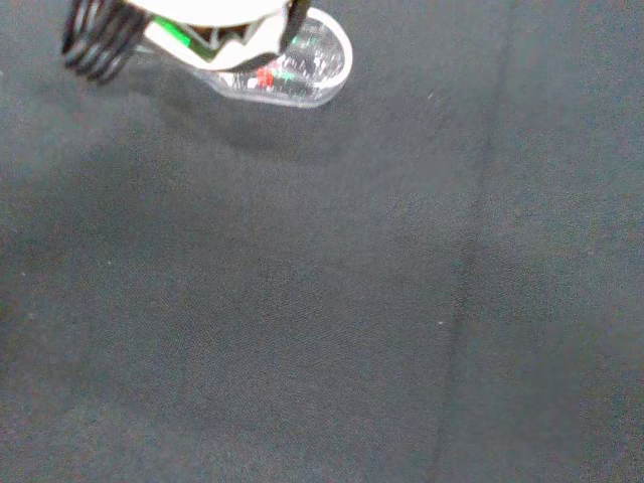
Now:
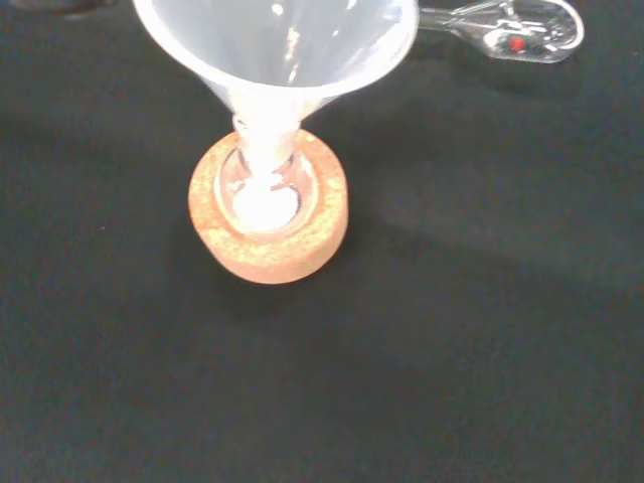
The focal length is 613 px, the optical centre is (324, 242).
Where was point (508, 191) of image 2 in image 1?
[231, 300]
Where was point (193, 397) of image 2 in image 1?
out of view
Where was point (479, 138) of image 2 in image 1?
[195, 215]
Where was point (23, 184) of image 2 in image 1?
out of view
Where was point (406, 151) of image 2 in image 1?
[75, 235]
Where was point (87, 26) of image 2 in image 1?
out of view
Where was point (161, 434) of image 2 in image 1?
out of view
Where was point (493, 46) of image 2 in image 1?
[229, 80]
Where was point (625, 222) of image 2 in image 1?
[399, 347]
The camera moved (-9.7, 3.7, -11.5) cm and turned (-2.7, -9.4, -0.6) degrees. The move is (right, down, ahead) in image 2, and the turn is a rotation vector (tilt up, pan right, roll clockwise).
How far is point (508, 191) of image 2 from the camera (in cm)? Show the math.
Same point in image 1: (231, 300)
Lens distortion: small
Without the rotation = (231, 300) rotated by (2.7, 9.4, 0.6) degrees = (332, 270)
Disparity in x = 332 - 508 = -176 px
Pixels from centre = 332 - 324 = 8 px
Depth = (focal length × move right - pixels from centre × move ahead) / disparity = (613 × (-9.7) - 8 × (-11.5)) / (-176) = (-5946.1 - (-92)) / (-176) = -5854.1 / (-176) = 33.3 cm
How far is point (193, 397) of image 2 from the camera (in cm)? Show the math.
Same point in image 1: out of view, so can't triangulate
Estimated depth ≈ 30.3 cm
